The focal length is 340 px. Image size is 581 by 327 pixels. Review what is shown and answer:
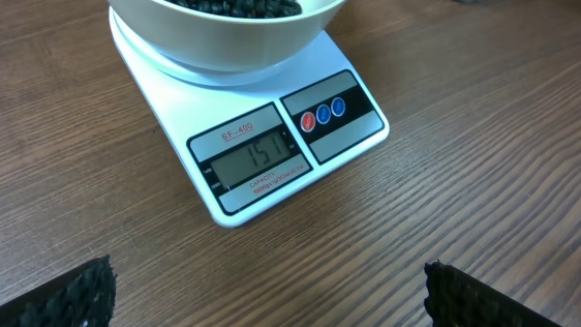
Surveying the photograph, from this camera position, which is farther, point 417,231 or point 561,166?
point 561,166

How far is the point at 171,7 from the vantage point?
144mm

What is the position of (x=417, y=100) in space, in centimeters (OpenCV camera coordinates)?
(11.3, -5.6, 30.4)

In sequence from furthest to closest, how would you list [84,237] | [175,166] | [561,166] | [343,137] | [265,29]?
[561,166], [343,137], [175,166], [84,237], [265,29]

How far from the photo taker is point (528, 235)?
0.918 ft

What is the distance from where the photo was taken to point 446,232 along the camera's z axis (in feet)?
0.854

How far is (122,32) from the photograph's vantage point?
0.216 m

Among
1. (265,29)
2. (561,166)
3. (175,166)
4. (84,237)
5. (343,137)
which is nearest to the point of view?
(265,29)

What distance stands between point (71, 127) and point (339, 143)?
183mm

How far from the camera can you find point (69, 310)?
7.4cm

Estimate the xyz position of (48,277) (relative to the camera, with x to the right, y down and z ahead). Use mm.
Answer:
(-136, 64, 182)

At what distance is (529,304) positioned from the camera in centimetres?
25.6

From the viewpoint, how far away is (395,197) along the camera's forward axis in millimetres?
260

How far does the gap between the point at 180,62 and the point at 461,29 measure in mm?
304

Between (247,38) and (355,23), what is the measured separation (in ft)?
0.635

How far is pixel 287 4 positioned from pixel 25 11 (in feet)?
0.642

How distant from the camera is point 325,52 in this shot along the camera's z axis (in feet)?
0.869

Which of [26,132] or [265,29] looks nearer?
[265,29]

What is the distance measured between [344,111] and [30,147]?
213 millimetres

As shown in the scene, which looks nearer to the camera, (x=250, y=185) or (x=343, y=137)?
(x=250, y=185)

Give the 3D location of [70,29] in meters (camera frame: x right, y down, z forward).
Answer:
(-0.165, -0.101, 0.243)

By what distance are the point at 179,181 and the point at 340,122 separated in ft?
0.401

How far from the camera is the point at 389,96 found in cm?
29.7
